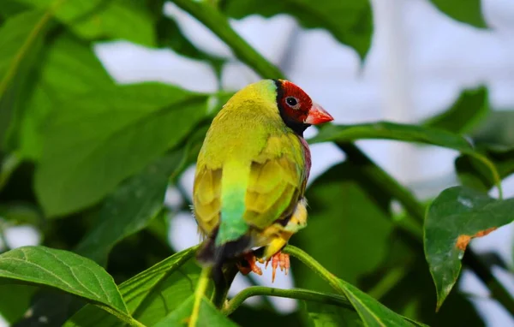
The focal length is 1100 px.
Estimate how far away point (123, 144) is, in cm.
68.7
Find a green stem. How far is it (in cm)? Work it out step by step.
Pixel: (284, 294)
Edge pixels: (233, 298), (351, 305)
Apparent size = sqrt((351 - 233)^2 + (305 - 298)^2) = 118 px
Real size ≈ 4.7 cm
Depth = focal length * real size / apparent size = 1100 * 4.7 / 118 = 43.8 cm
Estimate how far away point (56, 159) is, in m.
0.69
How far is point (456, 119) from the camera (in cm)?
76.0
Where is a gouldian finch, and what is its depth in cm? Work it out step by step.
Pixel: (254, 175)
Edge pixels: (239, 268), (278, 80)
Apparent size = sqrt((278 - 239)^2 + (268 - 80)^2) = 192 px
Real size ≈ 7.7 cm
Depth = focal length * real size / apparent size = 1100 * 7.7 / 192 = 44.1 cm
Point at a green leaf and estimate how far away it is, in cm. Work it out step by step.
Pixel: (403, 135)
Edge pixels: (322, 128), (492, 163)
Apparent size = sqrt((492 - 322)^2 + (163 - 128)^2) = 174 px
Real size ≈ 8.8 cm
Depth = focal length * real size / apparent size = 1100 * 8.8 / 174 = 55.6 cm
